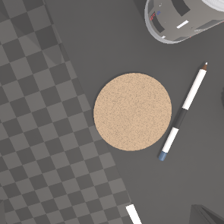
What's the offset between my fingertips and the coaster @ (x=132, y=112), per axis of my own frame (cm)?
Right: 3.8 cm, then up: 3.6 cm, then forward: 16.2 cm.
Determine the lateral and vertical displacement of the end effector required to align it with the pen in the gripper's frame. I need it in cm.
Right: 9.9 cm, then up: 3.6 cm.
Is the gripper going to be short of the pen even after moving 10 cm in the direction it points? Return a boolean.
True
